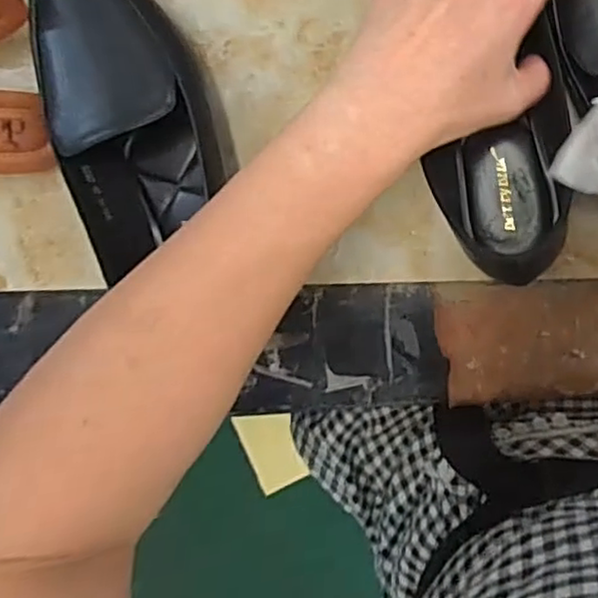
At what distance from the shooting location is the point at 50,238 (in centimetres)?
47.2

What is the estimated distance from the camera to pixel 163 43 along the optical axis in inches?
15.09

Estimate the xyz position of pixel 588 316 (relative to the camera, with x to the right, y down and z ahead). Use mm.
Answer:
(174, 12, 375)

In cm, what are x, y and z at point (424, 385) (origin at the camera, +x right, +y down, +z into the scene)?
(8.1, 5.0, 42.0)

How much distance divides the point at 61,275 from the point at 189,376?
231mm

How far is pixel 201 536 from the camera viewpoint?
1.321m

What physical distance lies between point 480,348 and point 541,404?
0.062 meters

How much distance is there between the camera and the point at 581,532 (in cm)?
28.1

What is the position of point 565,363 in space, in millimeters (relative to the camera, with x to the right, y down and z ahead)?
(162, 39, 386)

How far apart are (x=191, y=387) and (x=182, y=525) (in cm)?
108.7

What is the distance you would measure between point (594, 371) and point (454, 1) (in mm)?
240

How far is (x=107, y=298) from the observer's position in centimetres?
29.6

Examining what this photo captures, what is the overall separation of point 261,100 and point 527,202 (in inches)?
6.99

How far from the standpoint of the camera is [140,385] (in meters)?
0.273

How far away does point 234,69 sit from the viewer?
16.04 inches

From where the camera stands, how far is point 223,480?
1325mm

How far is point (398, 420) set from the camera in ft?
1.641
